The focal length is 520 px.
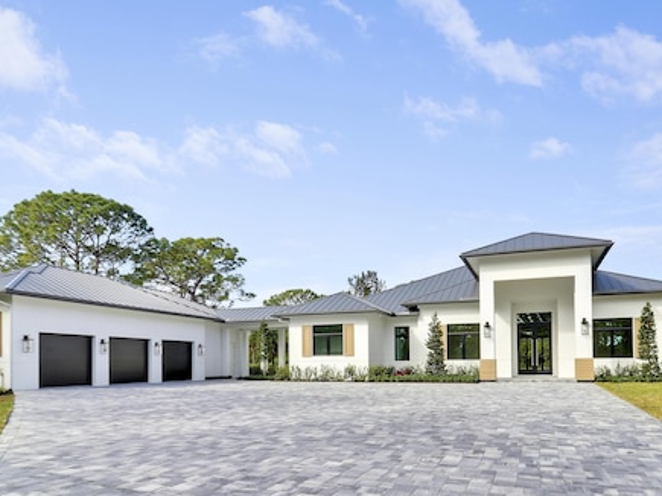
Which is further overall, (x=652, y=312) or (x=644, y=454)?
(x=652, y=312)

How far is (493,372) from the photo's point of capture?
1904 cm

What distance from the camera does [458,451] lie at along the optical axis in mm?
6500

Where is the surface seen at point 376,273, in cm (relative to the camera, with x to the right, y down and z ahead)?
(440, 248, 4992)

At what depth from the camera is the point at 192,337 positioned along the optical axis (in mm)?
24471

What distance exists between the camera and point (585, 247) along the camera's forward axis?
17.7 meters

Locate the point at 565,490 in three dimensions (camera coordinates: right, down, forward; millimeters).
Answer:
(2176, 2258, 4756)

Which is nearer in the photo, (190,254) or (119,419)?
(119,419)

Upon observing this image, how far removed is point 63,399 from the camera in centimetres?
1335

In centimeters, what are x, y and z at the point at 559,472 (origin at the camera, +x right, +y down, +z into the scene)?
(242, 239, 544)

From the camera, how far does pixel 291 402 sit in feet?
41.3

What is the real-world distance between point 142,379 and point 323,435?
52.2ft

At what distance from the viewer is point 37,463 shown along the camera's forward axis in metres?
6.06

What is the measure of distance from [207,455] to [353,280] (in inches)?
1726

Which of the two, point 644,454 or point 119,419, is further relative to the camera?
point 119,419

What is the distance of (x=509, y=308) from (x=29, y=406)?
672 inches

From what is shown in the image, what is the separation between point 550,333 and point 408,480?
713 inches

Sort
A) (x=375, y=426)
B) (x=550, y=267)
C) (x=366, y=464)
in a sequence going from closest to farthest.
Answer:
1. (x=366, y=464)
2. (x=375, y=426)
3. (x=550, y=267)

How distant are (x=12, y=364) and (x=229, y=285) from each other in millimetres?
20632

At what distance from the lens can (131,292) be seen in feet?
74.7

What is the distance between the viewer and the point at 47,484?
16.7ft

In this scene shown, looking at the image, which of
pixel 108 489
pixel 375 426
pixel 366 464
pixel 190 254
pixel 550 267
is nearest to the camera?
pixel 108 489

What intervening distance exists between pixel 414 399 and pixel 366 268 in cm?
3649
